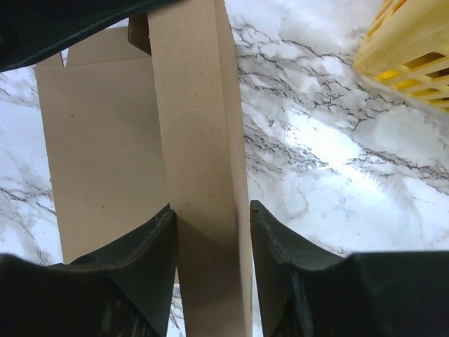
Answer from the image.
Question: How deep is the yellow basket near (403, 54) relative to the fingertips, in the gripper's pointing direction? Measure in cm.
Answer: 6.4 cm

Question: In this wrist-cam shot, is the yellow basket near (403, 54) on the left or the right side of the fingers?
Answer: Right

